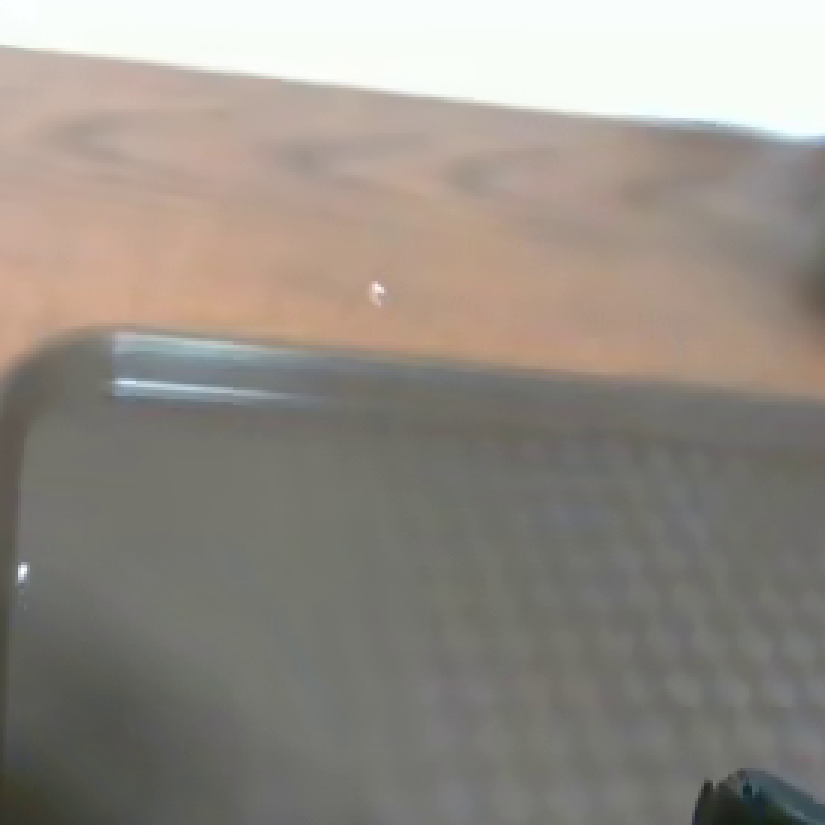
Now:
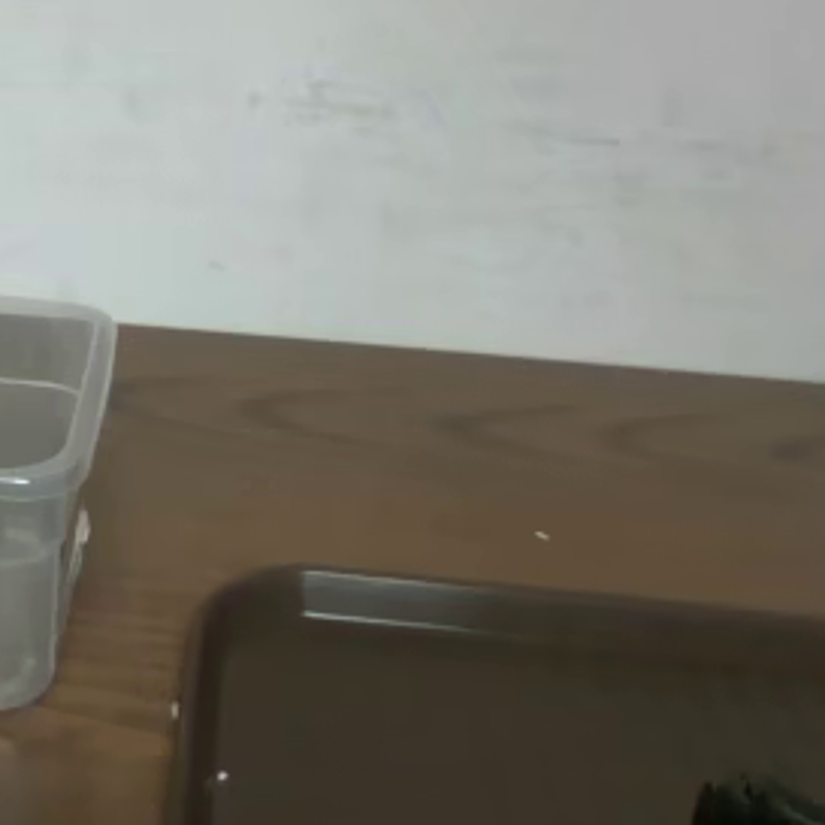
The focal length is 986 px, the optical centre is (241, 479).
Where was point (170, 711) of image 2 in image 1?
out of view
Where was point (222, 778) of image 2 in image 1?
[22, 573]
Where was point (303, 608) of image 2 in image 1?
[114, 378]
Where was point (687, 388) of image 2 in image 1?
[537, 122]
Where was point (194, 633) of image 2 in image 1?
out of view
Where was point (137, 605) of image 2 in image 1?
out of view
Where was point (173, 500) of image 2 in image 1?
out of view
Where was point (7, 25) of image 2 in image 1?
out of view
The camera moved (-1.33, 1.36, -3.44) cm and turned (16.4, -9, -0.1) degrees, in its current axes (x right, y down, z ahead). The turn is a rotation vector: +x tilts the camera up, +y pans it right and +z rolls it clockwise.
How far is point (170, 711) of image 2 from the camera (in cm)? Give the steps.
Same point in image 1: out of view, so can't triangulate
Estimated depth ≈ 33.6 cm
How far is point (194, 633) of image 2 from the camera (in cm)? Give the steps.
Same point in image 1: out of view, so can't triangulate
Estimated depth ≈ 36.3 cm
